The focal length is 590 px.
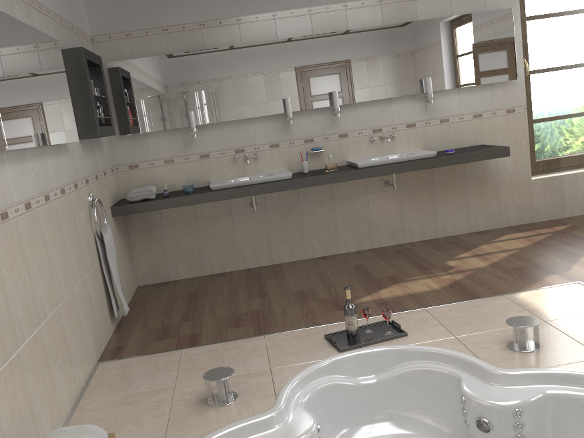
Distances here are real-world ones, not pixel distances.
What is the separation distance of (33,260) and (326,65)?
3068mm

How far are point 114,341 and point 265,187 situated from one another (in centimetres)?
163

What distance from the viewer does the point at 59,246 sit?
3134mm

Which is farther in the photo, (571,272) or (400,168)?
(400,168)

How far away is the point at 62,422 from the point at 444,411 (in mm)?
1852

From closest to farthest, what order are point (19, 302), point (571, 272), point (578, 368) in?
1. point (19, 302)
2. point (578, 368)
3. point (571, 272)

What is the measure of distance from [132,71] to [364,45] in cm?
193

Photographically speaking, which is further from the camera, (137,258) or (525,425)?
(137,258)

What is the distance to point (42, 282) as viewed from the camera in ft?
9.14

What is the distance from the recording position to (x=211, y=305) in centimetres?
432

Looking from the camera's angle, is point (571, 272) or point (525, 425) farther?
point (571, 272)

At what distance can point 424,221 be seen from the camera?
536 centimetres

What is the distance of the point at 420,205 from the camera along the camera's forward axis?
210 inches

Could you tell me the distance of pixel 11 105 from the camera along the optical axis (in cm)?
250

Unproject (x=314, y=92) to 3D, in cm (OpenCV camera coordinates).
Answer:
(19, -106, 498)

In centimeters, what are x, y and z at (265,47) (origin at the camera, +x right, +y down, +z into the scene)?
(-22, -141, 488)

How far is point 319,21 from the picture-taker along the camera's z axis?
16.3 ft

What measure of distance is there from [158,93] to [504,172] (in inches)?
123

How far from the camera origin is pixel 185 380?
122 inches

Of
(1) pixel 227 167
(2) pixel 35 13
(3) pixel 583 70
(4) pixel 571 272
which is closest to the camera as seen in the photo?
(2) pixel 35 13

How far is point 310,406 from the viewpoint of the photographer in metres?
2.87

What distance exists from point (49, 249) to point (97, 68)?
1.88m

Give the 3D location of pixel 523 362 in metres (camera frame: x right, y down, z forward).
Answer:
(1.08, 0.67, 2.78)
